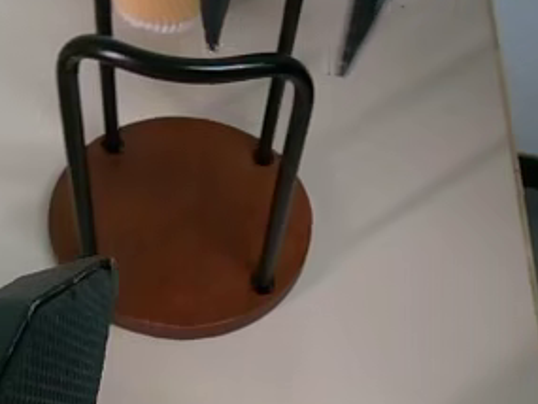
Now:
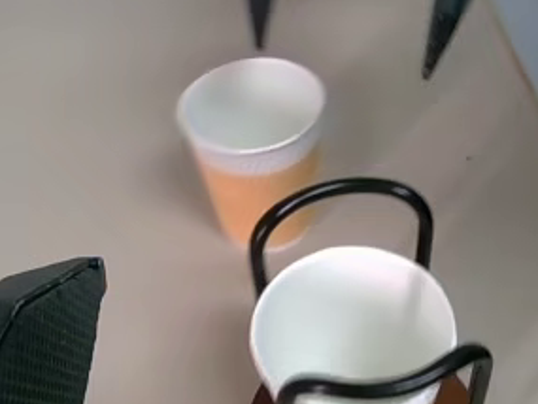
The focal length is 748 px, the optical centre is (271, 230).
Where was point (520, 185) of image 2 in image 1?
[436, 38]
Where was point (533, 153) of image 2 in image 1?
[460, 13]
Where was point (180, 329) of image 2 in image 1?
[26, 74]
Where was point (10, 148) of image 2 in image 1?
out of view
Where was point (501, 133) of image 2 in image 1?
out of view
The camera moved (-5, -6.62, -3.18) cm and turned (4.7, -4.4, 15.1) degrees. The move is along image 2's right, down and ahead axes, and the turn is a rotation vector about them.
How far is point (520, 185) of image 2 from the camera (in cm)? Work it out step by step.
Match in image 1: (436, 38)
Lens distortion: small
Corrected for the turn = (436, 38) rotated by (-4.7, 4.4, -15.1) degrees = (445, 55)
Shift in y = 55 − 185 = -130 px
Pixels from centre = 55 − 230 = -175 px
Depth = (focal length × move down − pixels from centre × move ahead) / shift = (748 × (-6.62) − (-175) × (-3.18)) / (-130) = (-4951.76 − 556.5) / (-130) = -5508.26 / (-130) = 42.4 cm
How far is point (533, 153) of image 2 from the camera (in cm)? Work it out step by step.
Match in image 1: (460, 13)
Lens distortion: small
Corrected for the turn = (460, 13) rotated by (-4.7, 4.4, -15.1) degrees = (461, 25)
Shift in y = 25 − 153 = -128 px
Pixels from centre = 25 − 230 = -205 px
Depth = (focal length × move down − pixels from centre × move ahead) / shift = (748 × (-6.62) − (-205) × (-3.18)) / (-128) = (-4951.76 − 651.9) / (-128) = -5603.66 / (-128) = 43.8 cm
